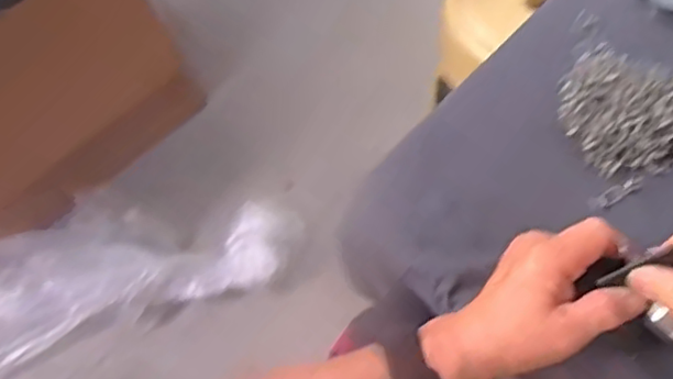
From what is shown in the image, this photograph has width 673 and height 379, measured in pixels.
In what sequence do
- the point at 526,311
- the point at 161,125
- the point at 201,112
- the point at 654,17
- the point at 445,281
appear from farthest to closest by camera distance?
the point at 201,112
the point at 161,125
the point at 654,17
the point at 445,281
the point at 526,311

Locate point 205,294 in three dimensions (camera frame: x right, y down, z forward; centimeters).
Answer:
(-18.1, 14.7, 99.8)

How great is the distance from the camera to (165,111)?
107.0cm

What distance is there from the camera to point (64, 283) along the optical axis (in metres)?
0.993

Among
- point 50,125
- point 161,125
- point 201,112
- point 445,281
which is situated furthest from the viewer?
point 201,112

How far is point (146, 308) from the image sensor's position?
1.003 meters

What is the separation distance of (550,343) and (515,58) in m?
0.261

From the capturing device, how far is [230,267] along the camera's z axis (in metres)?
0.986

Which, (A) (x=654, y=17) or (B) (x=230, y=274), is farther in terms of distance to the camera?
(B) (x=230, y=274)

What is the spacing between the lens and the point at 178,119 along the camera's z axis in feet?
3.747

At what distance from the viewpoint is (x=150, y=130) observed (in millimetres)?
1079

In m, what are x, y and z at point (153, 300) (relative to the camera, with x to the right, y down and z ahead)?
(-0.251, 0.153, 1.003)

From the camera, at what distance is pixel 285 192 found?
3.579 feet

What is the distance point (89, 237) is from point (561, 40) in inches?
28.44

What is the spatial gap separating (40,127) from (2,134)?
1.70 inches

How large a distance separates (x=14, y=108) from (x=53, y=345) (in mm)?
332

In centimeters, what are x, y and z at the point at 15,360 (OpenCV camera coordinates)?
(-43.0, 23.1, 101.1)

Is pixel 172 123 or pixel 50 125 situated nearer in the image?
pixel 50 125

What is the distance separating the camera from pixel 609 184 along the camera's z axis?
1.555 ft

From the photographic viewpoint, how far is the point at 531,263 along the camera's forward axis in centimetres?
38.3

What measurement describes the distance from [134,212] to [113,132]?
120 millimetres

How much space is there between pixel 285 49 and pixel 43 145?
0.456m

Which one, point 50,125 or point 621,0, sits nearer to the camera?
point 621,0
